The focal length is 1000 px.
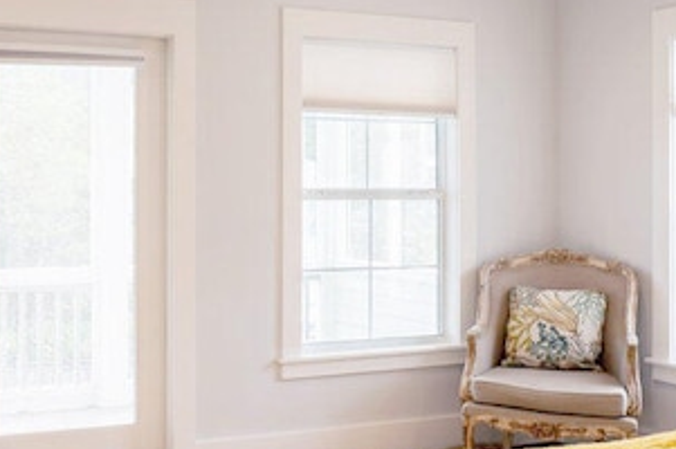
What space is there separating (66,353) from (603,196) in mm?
2651

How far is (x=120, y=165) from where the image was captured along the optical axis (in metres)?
4.18

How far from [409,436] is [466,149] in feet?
4.56

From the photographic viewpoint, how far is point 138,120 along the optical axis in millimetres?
4173

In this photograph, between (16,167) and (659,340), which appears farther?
(659,340)

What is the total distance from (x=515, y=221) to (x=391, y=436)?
1.23 m

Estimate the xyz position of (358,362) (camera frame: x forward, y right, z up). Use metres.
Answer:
(4.67, 0.08, -0.63)

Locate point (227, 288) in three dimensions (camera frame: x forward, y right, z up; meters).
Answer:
(4.34, -0.48, -0.28)

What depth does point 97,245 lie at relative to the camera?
13.6 feet

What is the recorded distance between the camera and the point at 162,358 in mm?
4278

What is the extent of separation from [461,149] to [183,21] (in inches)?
60.8

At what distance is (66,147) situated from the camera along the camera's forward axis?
406 cm

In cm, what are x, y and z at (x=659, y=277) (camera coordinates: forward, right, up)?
(475, 142, -23)

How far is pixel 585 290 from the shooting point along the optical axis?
16.1 ft

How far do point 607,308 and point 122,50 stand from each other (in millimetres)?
2487

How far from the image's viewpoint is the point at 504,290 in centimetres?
494

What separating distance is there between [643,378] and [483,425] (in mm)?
748

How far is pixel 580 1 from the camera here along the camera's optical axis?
512 centimetres

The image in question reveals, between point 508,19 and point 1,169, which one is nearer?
point 1,169

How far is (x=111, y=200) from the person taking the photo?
4.17 m

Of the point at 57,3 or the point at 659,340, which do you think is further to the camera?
the point at 659,340
